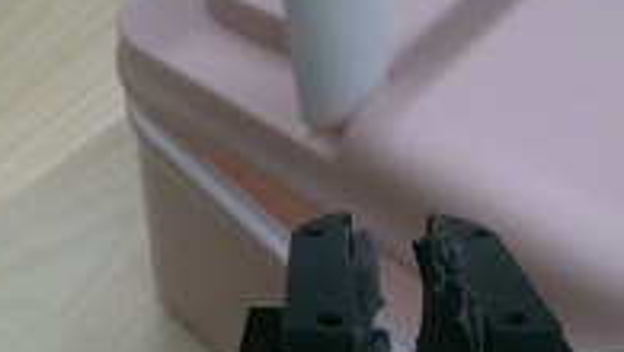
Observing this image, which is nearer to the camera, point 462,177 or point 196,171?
point 462,177

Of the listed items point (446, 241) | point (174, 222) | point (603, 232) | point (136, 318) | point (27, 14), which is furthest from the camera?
point (27, 14)

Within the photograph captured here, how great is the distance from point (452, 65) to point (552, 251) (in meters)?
0.05

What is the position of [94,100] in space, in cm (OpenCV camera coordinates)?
(-10.4, -3.5, 34.1)

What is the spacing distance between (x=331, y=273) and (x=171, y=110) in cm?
10.6

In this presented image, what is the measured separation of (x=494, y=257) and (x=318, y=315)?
0.03m

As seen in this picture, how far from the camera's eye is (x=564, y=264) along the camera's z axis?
0.14 meters

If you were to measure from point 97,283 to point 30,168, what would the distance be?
6.5cm

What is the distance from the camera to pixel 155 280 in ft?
0.91

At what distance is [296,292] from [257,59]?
0.338 feet

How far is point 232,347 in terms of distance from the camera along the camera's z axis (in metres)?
0.26

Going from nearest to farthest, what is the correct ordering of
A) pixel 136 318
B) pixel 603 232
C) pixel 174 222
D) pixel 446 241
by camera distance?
pixel 446 241, pixel 603 232, pixel 174 222, pixel 136 318

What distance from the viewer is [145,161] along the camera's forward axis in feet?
0.68

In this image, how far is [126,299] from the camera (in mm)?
289

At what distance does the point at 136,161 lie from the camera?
32.6 centimetres

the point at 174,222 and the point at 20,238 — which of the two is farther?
the point at 20,238

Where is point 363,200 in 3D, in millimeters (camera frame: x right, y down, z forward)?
(11, 6, 156)

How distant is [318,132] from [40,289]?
0.18 m

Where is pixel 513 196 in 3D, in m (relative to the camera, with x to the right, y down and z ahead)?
(0.041, 0.004, 0.142)

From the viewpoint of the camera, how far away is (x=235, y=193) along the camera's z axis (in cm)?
18.2

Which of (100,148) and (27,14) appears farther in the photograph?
(27,14)

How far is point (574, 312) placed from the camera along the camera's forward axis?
13.8 centimetres

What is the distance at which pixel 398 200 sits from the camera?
0.496ft
